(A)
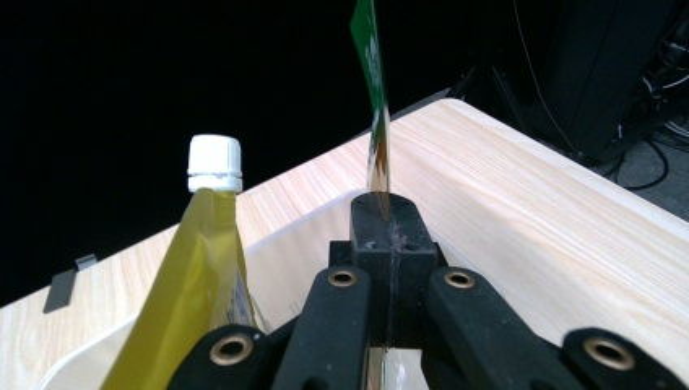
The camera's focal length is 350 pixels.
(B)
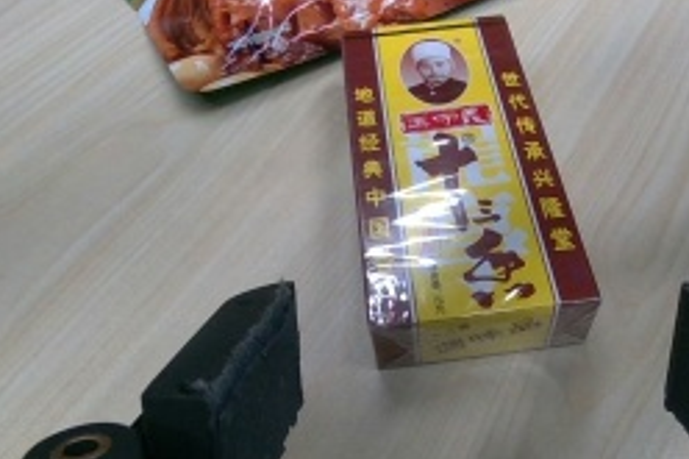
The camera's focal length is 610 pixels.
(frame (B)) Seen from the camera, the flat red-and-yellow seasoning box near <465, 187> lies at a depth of 17.0cm.
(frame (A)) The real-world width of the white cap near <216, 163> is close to 1.9cm.
